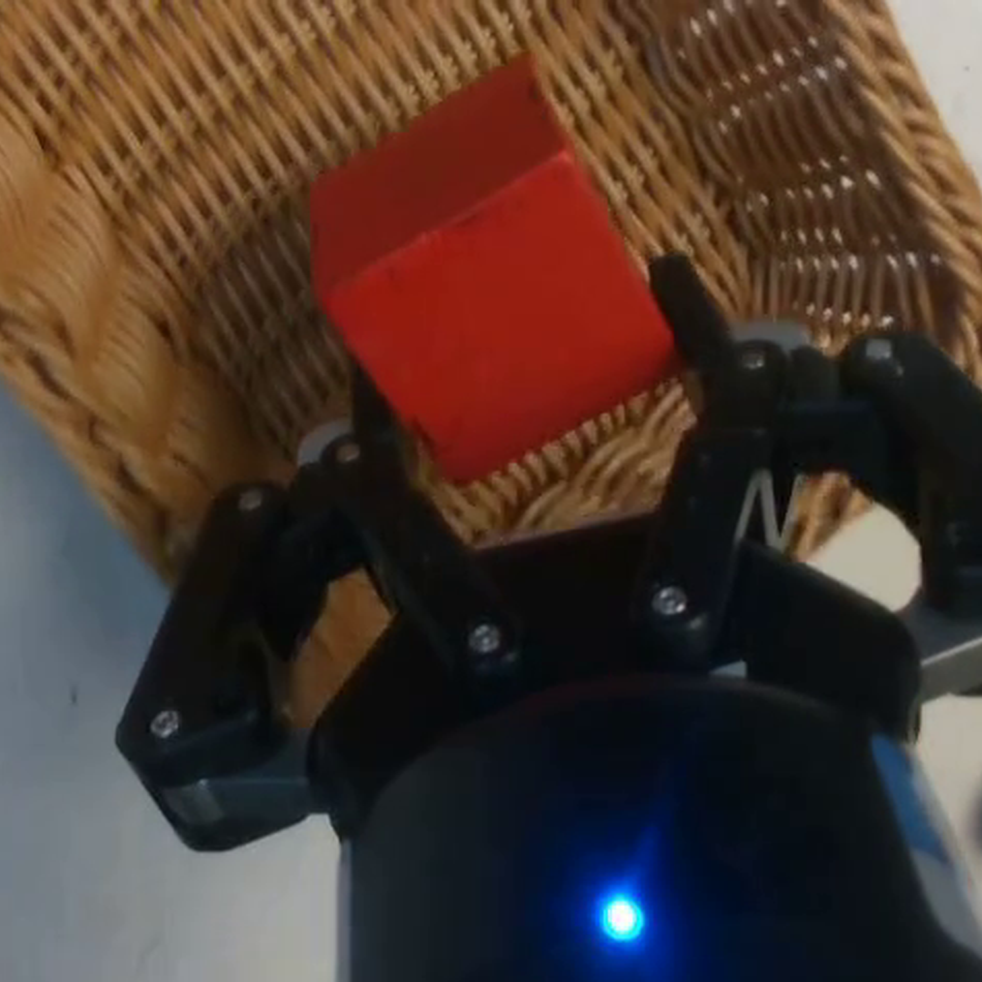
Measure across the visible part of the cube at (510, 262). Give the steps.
Real span: about 4.3 cm
Edge pixels: (349, 350), (606, 211)
Span in the image = sqrt((606 - 349)^2 + (350 - 211)^2) = 292 px
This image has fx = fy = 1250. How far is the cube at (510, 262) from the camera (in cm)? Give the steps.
Depth = focal length * real span / span in the image = 1250 * 4.3 / 292 = 18.4 cm
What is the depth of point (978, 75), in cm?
33.7
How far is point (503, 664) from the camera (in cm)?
13.6
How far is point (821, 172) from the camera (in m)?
0.29
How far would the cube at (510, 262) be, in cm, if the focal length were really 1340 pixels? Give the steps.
Depth = focal length * real span / span in the image = 1340 * 4.3 / 292 = 19.7 cm
